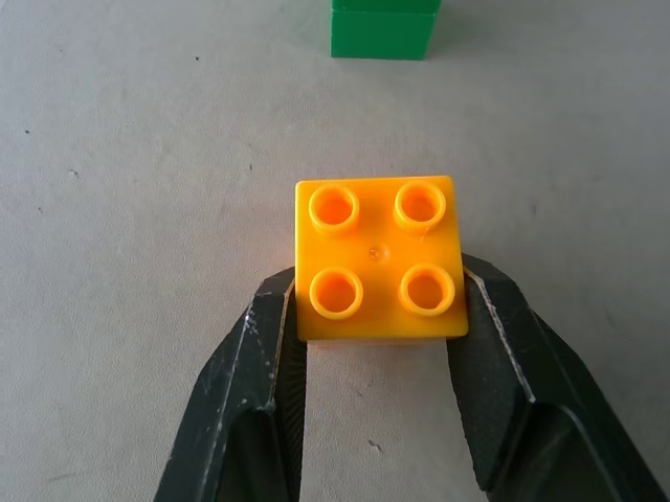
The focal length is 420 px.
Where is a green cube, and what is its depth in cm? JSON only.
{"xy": [369, 28], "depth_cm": 13.8}
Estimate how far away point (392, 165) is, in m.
0.138
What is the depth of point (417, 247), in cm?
8.3
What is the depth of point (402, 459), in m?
0.105
